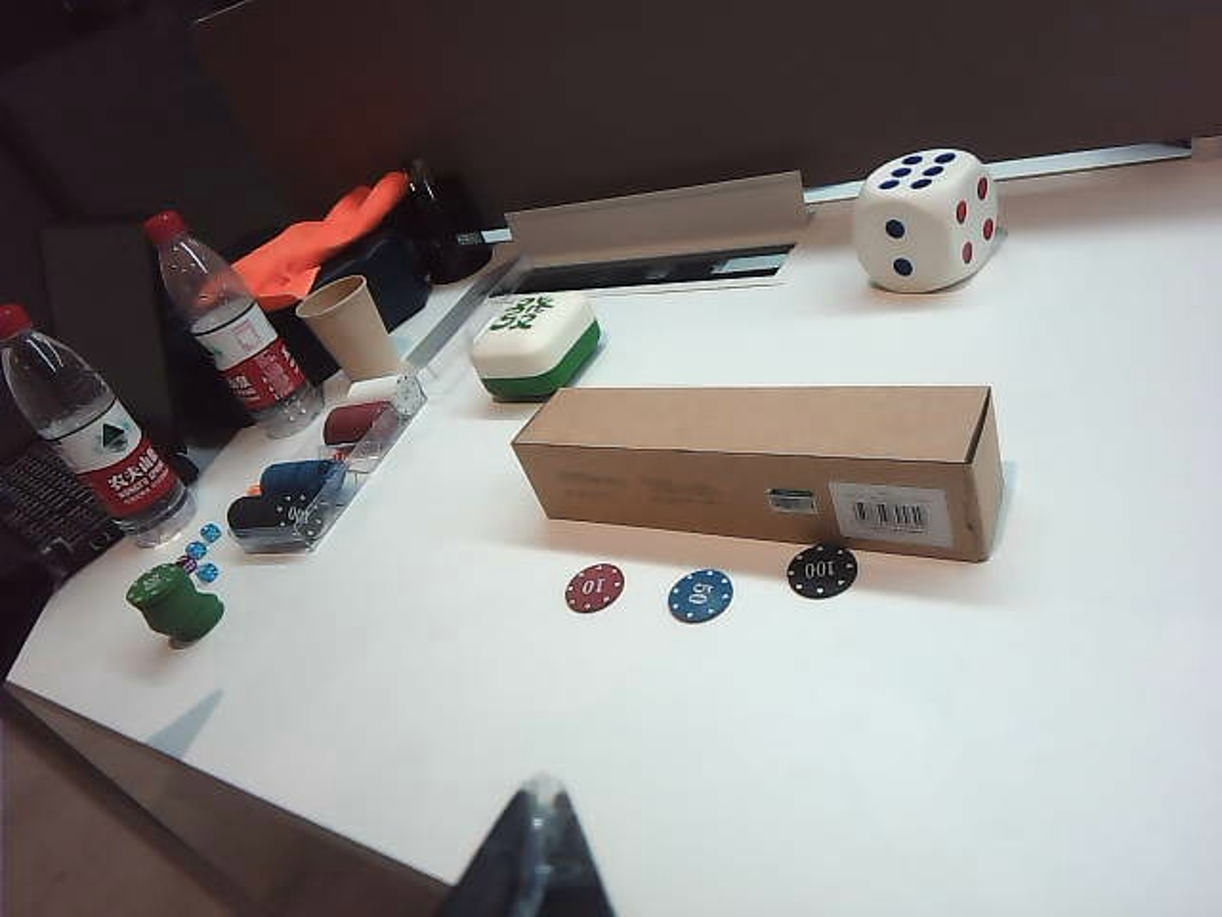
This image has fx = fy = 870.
- To grasp the black chip at 820,572, what opening width is needed?
- 3.9 centimeters.
- Depth of the large white die from the viewer?
- 63.0 centimeters.
- The blue chip at 703,597 width?
- 3.9 centimeters.
- How far back from the lens is the red chip at 594,587?
- 53.8 centimeters.
- Tell me if the large white die is wider than 6.2 centimeters.
- Yes.
- Is it the white-and-green rounded case or the white desk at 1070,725 that's closer to the camera?
- The white desk.
- How far into the scene is the black chip at 820,572, counting from the camera?
- 48.3 centimeters.
